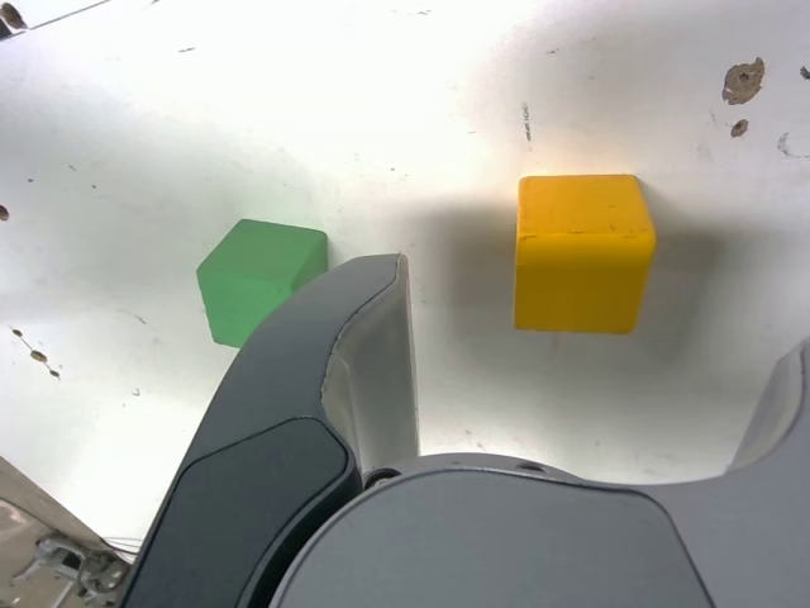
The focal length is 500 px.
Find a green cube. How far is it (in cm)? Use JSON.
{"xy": [262, 260], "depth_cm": 19.6}
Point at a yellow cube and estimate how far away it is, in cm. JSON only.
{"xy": [586, 234], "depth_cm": 14.8}
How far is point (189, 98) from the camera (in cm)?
18.7
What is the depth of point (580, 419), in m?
0.259
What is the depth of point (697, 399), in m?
0.233
